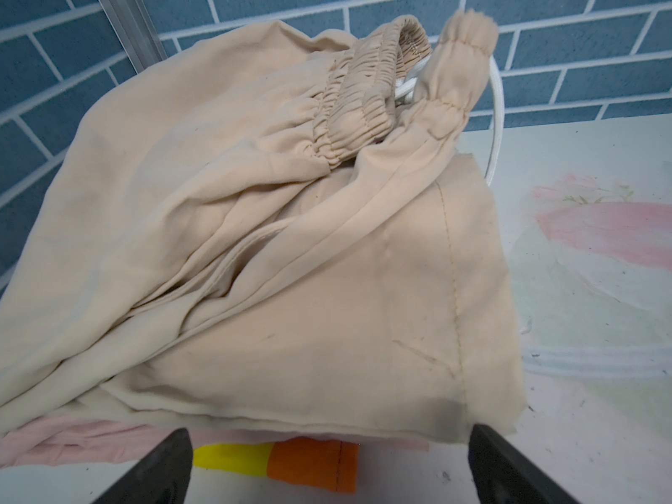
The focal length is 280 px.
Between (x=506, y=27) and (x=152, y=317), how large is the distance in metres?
0.406

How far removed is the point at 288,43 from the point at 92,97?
0.802 ft

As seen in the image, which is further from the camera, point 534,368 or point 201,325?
point 534,368

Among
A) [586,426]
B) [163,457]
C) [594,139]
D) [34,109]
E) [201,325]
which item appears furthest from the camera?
[594,139]

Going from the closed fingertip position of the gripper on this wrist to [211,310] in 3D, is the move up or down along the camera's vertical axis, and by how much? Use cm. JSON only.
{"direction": "up", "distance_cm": 3.2}

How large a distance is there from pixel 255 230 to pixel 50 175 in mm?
288

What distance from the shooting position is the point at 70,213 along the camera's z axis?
0.618 ft

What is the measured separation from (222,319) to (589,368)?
0.214 m

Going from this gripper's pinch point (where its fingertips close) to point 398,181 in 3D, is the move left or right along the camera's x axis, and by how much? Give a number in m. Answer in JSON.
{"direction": "right", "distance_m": 0.029}

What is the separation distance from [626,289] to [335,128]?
0.230m

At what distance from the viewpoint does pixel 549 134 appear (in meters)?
0.357

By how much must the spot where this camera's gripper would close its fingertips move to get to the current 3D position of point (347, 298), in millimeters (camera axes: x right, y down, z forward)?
(8, -38, 37)

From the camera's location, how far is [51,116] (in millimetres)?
288

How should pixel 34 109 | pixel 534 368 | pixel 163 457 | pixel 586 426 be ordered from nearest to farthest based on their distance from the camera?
pixel 163 457 → pixel 586 426 → pixel 534 368 → pixel 34 109

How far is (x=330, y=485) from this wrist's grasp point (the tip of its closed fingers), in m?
0.073

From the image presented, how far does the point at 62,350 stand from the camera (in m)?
0.127

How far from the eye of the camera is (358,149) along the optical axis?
14.1 cm

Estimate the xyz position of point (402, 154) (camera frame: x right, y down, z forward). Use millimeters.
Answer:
(28, -39, 126)

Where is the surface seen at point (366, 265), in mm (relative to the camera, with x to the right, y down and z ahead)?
(13, 6, 128)

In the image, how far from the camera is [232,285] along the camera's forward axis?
5.43 inches

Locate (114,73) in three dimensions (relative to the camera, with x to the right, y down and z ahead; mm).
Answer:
(-270, -202, 354)

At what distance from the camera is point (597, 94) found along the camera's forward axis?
351mm

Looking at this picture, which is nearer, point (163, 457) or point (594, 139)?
point (163, 457)

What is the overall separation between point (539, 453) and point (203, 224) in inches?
8.15

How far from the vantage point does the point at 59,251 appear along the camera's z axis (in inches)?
6.84

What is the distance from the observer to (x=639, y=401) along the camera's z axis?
156 millimetres
